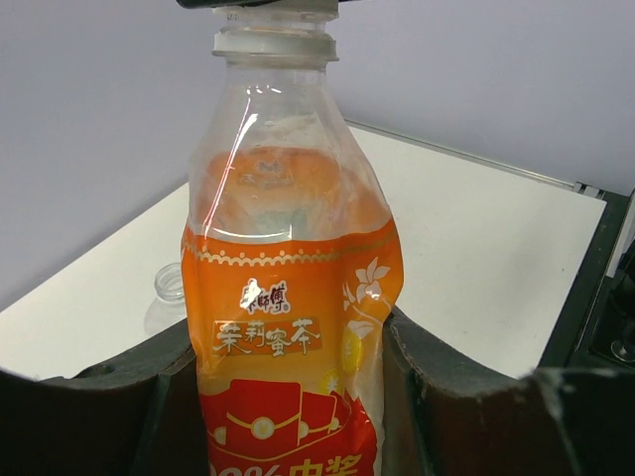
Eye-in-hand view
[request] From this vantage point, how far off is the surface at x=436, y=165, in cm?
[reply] 84.3
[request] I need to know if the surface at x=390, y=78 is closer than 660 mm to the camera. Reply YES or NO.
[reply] NO
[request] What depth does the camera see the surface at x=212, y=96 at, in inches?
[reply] 33.8
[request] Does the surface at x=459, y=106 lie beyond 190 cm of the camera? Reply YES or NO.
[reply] NO
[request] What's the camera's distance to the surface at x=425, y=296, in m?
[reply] 0.617
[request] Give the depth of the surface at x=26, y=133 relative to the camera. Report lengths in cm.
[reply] 61.3
